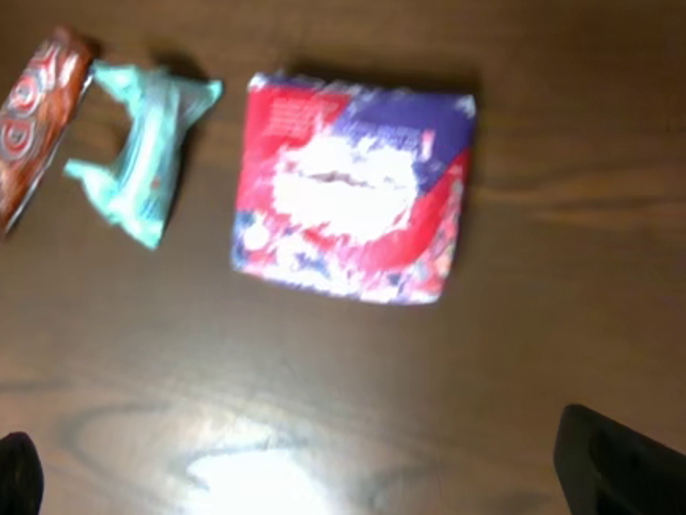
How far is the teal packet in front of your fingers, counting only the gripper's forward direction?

25.0 centimeters

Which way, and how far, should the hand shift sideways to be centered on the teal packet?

10.2 centimeters to the left

